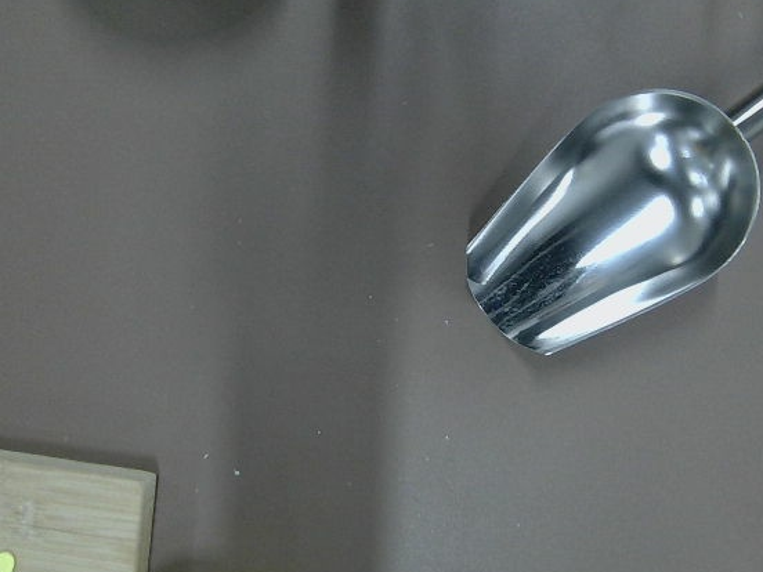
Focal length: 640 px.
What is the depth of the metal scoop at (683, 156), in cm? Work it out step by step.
True span: about 8.7 cm
Edge pixels: (651, 91), (733, 256)
Span in the image = sqrt((733 - 651)^2 + (256 - 91)^2) = 184 px
Distance from the camera = focal length * true span / span in the image = 640 * 8.7 / 184 = 30.3 cm
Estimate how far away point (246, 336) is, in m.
0.354
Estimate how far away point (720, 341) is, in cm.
34.3
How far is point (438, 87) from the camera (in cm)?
34.6
